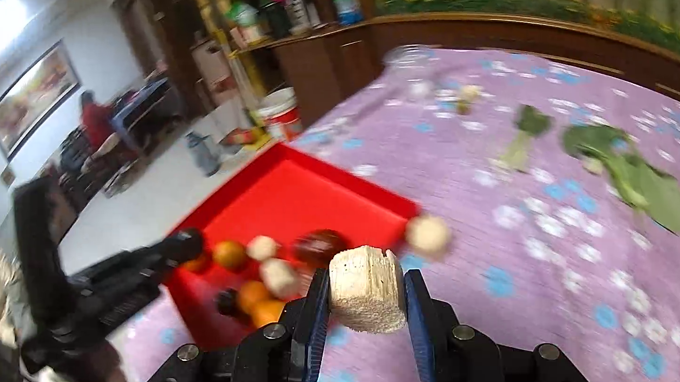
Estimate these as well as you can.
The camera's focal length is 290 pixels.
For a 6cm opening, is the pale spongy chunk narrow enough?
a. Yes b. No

a

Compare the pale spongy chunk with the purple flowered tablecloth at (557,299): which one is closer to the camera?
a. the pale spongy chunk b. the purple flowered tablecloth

a

